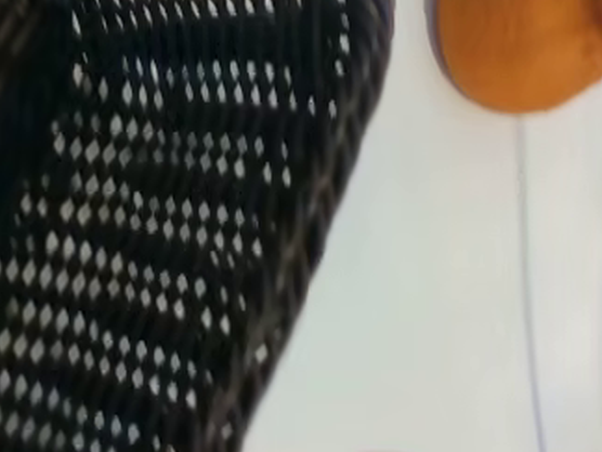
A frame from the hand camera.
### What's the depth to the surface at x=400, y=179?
0.433 m

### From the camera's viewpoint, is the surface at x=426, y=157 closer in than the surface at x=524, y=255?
yes

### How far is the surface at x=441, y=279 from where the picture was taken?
0.472 m

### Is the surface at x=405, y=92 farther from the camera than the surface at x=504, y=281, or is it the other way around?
the surface at x=504, y=281

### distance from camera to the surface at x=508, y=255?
0.519 m

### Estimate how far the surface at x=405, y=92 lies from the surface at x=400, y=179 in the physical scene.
0.038 m

